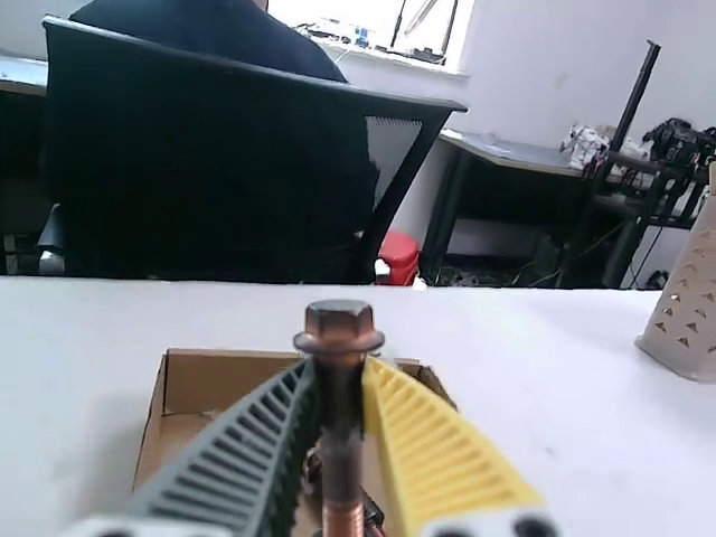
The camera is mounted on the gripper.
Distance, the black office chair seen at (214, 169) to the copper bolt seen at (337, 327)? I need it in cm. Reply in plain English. The real-world distance between the black office chair seen at (214, 169) and the copper bolt seen at (337, 327) is approximately 49.4 centimeters.
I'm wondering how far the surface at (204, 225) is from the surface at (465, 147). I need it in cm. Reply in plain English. Taking depth into account, the surface at (465, 147) and the surface at (204, 225) are 124.4 centimeters apart.
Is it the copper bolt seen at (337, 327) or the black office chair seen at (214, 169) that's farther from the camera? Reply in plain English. Given the copper bolt seen at (337, 327) and the black office chair seen at (214, 169), the farther one from the lens is the black office chair.
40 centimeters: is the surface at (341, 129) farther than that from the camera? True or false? True.
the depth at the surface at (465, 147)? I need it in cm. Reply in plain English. From the viewpoint of this photo, the surface at (465, 147) is 166.9 centimeters away.
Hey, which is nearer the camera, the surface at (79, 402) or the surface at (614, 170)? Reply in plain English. From the camera's viewpoint, the closer of the surface at (79, 402) and the surface at (614, 170) is the surface at (79, 402).
